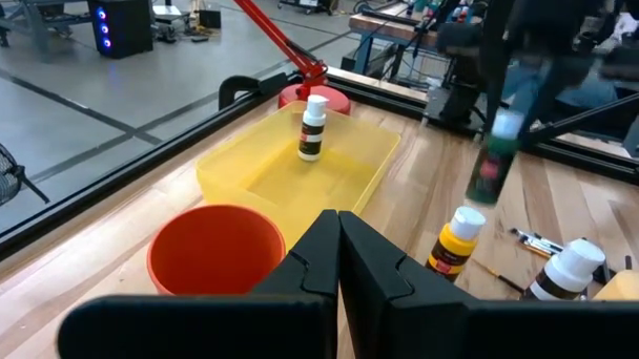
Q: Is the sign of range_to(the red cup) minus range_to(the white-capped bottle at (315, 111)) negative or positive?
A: negative
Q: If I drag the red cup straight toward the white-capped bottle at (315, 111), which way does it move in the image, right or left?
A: right
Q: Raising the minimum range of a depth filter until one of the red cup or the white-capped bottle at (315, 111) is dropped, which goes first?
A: the red cup
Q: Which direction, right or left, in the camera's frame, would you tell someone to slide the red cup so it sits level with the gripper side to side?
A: right
